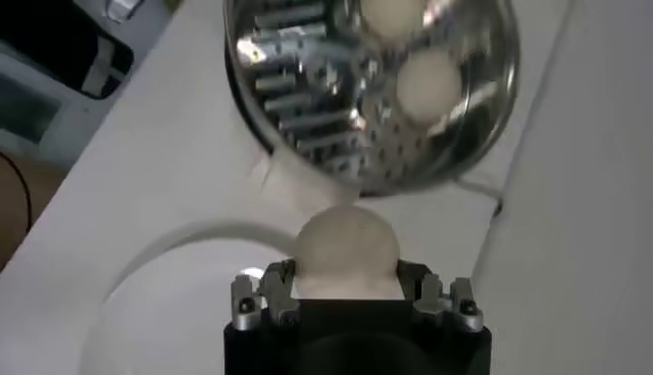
Looking at this photo, what's the depth of point (235, 272)? Roughly 17.7 inches.
Does the steamer @ (307, 112) fall at a range of less than 5.7 inches from the camera? True or false? False.
Give me the direct distance from the steamer @ (307, 112) to point (614, 283). It's about 25.6 inches.
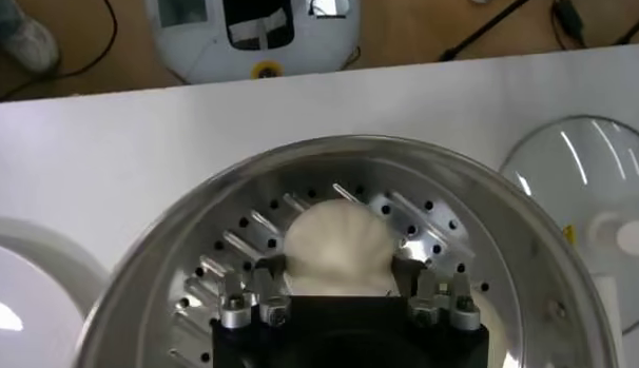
Looking at this photo, what's the depth of point (369, 58)? Roughly 45.1 inches.
Does point (494, 240) fall at a range of less than 30 inches from the camera? True or false? True.
Give me the direct distance from point (36, 185) to point (83, 141). It's about 2.6 inches.
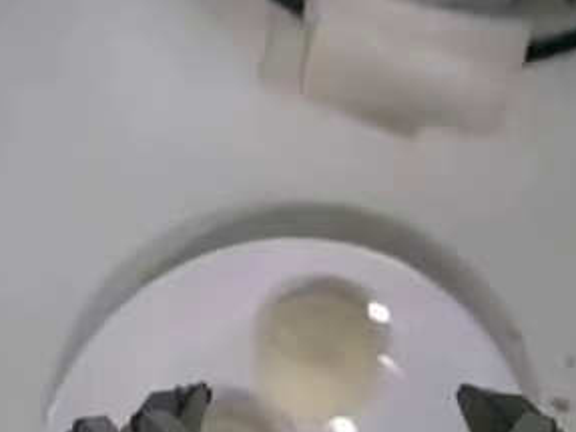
Looking at this photo, what's the depth of point (39, 169)? Roughly 16.4 inches.
Does the plate @ (428, 336) fall at a range of less than 8 inches from the camera? True or false? False.
Give me the direct distance from point (45, 390) to the plate @ (428, 336). It's about 9.7 inches.
